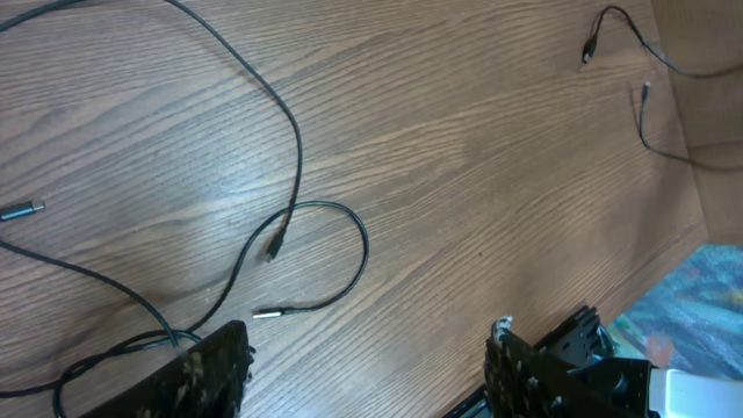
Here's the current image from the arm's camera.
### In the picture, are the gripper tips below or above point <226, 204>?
The gripper tips appear below point <226, 204> in the picture.

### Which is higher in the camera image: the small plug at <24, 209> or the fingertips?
The small plug at <24, 209> is higher in the camera image.

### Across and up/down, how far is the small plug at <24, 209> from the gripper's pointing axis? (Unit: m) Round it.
Move 0.29 metres to the left and 0.07 metres down.

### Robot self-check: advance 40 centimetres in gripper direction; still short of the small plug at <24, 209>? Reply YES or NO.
NO

